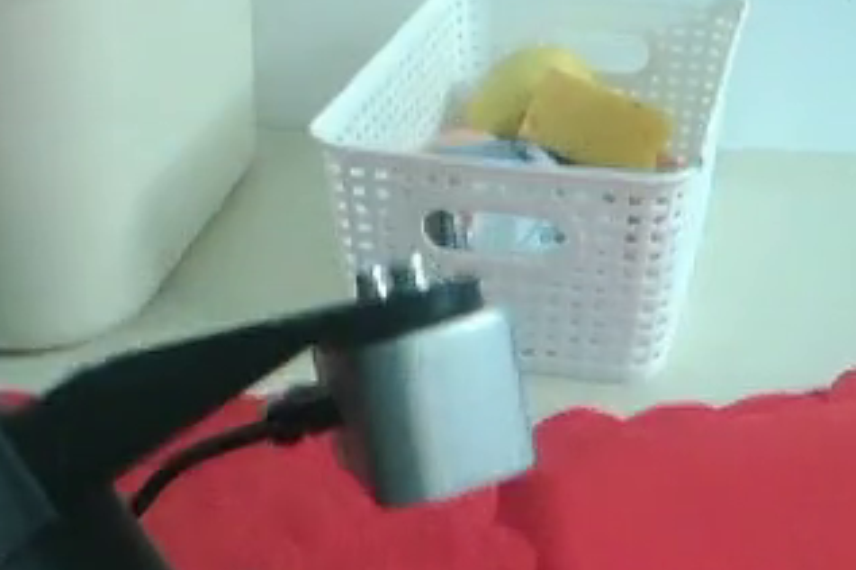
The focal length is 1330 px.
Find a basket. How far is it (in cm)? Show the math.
Location: (584, 252)
Edges: (315, 121), (708, 197)
Span in pixels = √((708 − 315)² + (197 − 121)²) = 400 px
True span ≈ 15.0 cm
Distance from the camera = focal length × true span ÷ span in pixels = 1330 × 15.0 ÷ 400 = 49.9 cm
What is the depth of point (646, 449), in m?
0.47
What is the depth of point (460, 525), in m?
0.43
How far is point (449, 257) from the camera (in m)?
0.50
